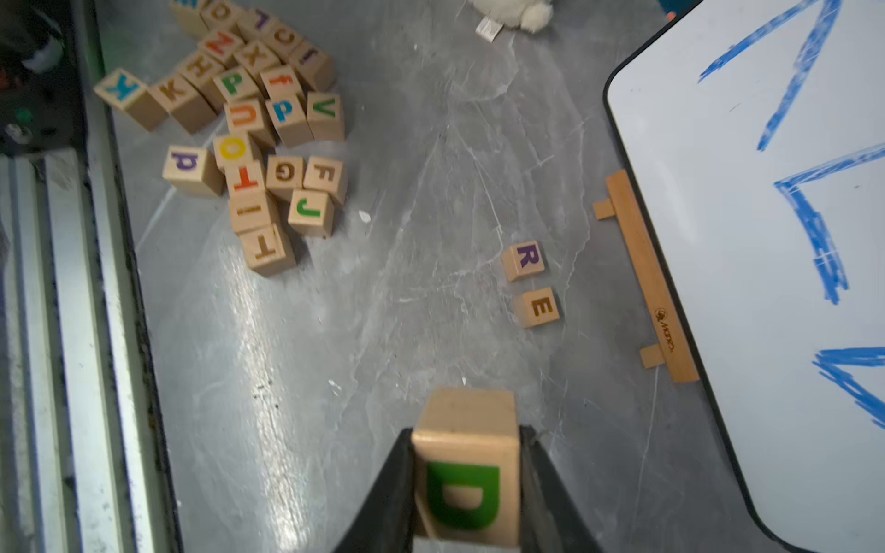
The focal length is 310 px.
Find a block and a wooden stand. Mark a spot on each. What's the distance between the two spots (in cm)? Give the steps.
Block: pixel (124, 93), depth: about 27.4 cm
Wooden stand: pixel (671, 352), depth: about 27.8 cm
Difference in the image plane: about 53.2 cm
Depth difference = 27.8 - 27.4 = 0.4 cm
Total distance = sqrt(difference in the image plane^2 + depth difference^2) = sqrt(53.2^2 + 0.4^2) = 53.2 cm
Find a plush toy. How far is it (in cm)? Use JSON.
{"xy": [511, 18], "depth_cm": 37.3}
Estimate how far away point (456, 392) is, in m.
0.103
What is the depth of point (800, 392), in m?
0.227
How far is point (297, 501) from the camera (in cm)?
24.6
